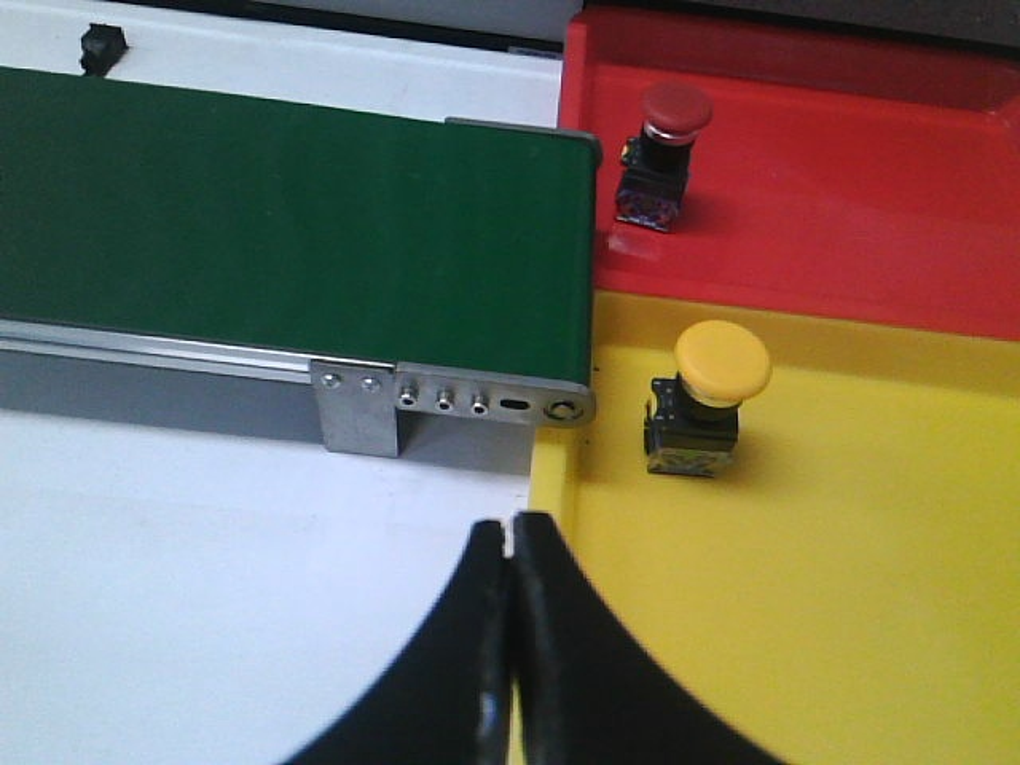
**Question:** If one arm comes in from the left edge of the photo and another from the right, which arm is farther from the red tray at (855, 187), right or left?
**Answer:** left

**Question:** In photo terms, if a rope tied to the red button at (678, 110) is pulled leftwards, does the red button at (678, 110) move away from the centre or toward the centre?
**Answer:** toward the centre

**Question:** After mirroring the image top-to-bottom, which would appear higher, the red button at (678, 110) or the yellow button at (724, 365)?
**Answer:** the yellow button

